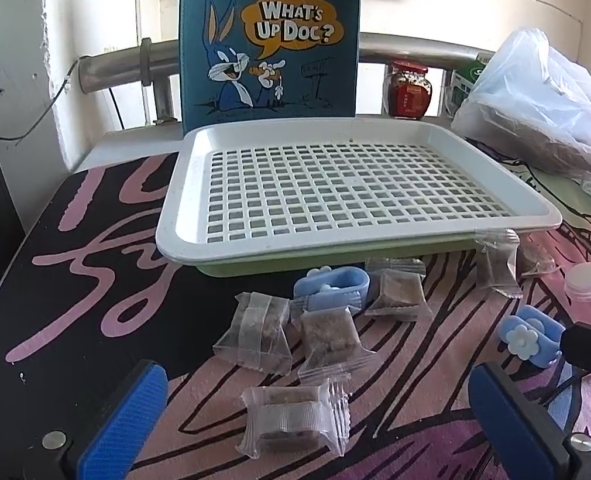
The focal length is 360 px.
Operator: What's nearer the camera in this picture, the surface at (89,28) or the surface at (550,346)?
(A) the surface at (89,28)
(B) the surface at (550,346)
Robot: B
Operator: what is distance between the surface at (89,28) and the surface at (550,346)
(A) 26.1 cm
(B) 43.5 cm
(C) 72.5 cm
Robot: C
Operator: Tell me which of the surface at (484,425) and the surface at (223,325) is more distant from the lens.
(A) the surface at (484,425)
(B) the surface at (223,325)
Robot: B
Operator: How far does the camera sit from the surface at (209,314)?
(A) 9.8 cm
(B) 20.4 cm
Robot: B
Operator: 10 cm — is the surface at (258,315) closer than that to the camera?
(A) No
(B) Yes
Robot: A
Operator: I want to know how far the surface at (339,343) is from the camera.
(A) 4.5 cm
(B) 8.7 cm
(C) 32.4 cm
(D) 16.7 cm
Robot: D
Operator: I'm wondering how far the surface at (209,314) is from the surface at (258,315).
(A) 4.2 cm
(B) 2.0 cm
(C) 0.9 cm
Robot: A
